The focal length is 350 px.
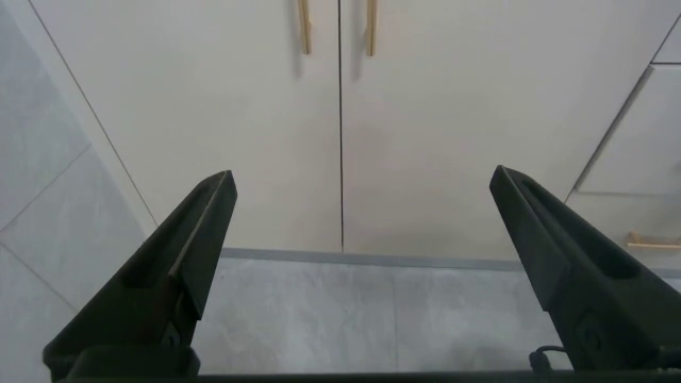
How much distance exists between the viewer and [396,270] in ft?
2.709

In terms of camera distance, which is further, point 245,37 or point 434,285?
point 434,285

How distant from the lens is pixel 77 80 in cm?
50.4

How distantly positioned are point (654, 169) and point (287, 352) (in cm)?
72.1

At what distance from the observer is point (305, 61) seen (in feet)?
1.512

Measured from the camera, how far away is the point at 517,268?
81.4 centimetres

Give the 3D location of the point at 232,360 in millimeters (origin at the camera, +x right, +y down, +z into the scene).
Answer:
(-209, 328, 692)

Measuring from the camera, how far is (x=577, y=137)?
51.1 cm

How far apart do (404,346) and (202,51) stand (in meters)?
0.639

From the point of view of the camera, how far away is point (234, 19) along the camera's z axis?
1.409ft

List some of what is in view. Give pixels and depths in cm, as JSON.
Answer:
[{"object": "drawer handle", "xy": [650, 242], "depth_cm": 65.7}, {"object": "gold handle", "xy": [305, 26], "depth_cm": 40.4}]

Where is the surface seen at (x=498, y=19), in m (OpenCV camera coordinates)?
(0.191, -0.209, 0.409)

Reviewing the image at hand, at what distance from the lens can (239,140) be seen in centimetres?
55.8

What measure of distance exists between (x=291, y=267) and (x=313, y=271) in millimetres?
56

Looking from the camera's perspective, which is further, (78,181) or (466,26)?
(78,181)

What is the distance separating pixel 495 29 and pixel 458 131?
147 millimetres

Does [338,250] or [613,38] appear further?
[338,250]

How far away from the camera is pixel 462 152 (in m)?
0.544
